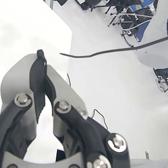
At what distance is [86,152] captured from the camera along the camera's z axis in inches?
2.77

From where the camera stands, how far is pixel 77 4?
8.609ft

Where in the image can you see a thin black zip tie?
(85,56)

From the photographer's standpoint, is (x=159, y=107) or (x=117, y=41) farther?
(x=159, y=107)

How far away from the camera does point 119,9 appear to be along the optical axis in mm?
3385

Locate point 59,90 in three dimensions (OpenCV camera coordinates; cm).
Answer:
(-1.6, 0.4, 10.3)

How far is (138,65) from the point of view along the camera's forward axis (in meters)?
4.086

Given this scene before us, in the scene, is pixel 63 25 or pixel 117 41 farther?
pixel 117 41

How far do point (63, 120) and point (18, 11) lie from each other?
0.421 meters

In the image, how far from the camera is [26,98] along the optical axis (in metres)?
0.084

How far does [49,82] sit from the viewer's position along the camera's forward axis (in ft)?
0.351

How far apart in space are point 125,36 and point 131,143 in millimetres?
2671

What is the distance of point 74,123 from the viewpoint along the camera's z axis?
0.274ft

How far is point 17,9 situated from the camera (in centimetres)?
39.0

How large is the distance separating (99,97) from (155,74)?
10.784ft

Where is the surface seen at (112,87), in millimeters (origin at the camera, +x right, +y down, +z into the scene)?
(444, 52, 2611)

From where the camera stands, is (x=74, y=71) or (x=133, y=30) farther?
(x=133, y=30)

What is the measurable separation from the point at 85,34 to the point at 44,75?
2513mm
